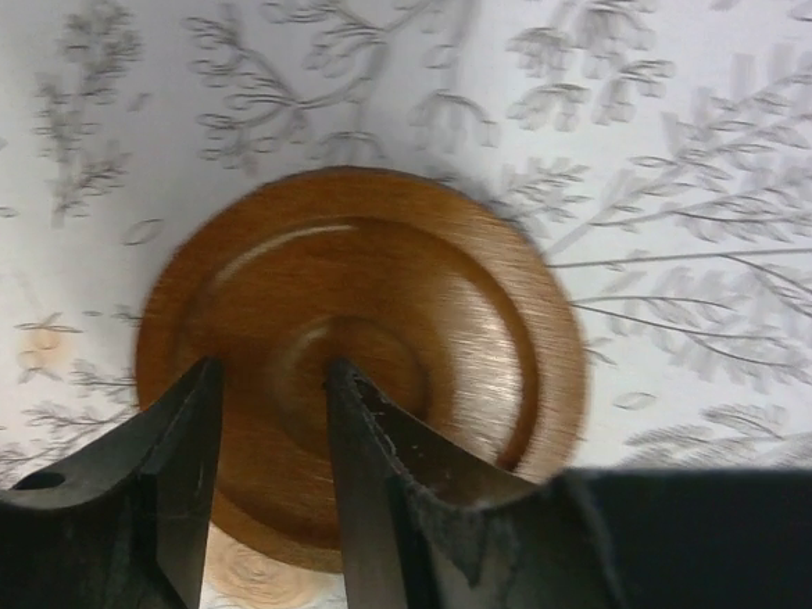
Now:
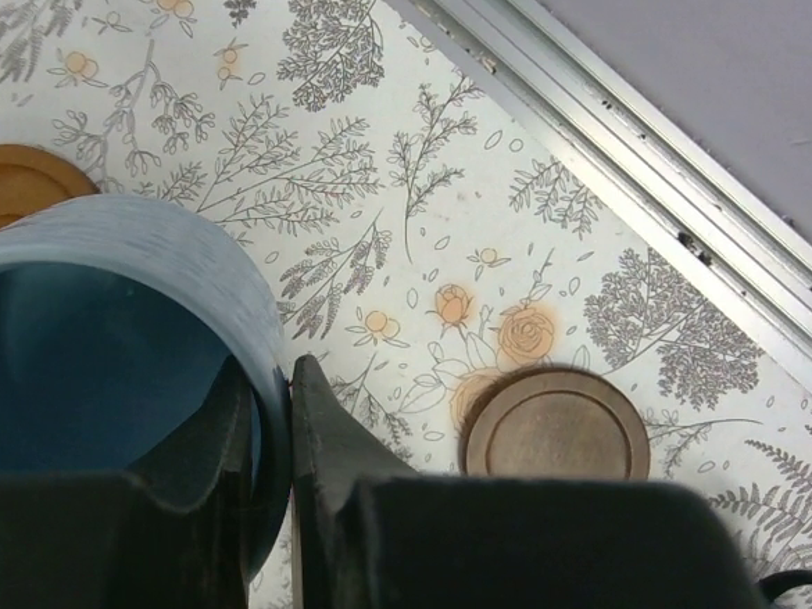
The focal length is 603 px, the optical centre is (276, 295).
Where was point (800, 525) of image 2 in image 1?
out of view
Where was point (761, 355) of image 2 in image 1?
out of view
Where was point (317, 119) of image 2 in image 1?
out of view
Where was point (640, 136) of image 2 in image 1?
out of view
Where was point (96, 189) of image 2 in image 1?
[335, 158]
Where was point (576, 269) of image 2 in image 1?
out of view
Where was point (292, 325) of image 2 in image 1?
hidden
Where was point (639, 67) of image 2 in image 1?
out of view
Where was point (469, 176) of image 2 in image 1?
out of view
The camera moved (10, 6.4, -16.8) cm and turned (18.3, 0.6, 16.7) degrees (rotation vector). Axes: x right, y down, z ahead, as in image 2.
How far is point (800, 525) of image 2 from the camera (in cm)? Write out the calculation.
In image 1: out of view, so can't triangulate
Depth ≈ 29.2 cm
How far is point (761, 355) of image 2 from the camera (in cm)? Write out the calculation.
In image 1: out of view, so can't triangulate
Depth ≈ 28.9 cm
